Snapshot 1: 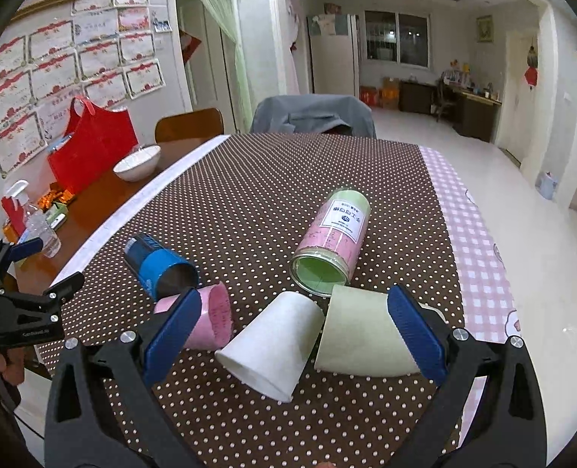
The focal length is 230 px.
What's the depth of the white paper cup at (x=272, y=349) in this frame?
6.2 inches
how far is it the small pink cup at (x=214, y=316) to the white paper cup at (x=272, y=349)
2.8 inches
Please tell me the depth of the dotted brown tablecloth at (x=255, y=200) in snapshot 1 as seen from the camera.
16.5 inches
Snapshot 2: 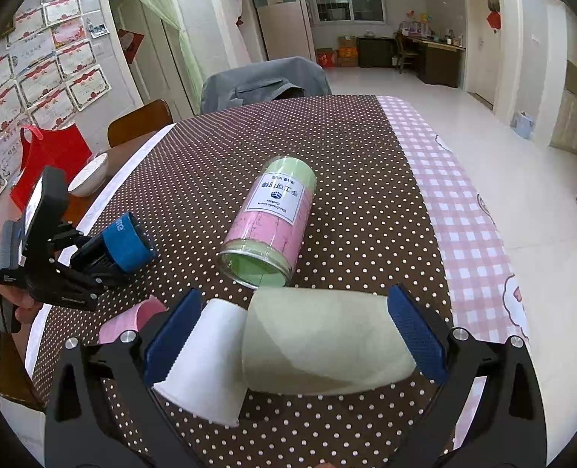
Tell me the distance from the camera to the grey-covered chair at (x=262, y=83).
28.8 inches
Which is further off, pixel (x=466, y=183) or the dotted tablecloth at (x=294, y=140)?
the dotted tablecloth at (x=294, y=140)
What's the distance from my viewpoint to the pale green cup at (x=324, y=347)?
4.7 inches
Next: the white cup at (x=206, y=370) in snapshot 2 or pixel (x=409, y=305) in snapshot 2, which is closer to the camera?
pixel (x=409, y=305) in snapshot 2
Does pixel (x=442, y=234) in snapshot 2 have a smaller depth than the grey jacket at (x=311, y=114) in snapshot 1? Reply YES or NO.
YES
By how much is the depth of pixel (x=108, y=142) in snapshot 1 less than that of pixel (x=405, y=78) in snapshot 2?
82.6 inches
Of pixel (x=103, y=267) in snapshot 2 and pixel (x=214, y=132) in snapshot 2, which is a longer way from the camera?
pixel (x=214, y=132) in snapshot 2
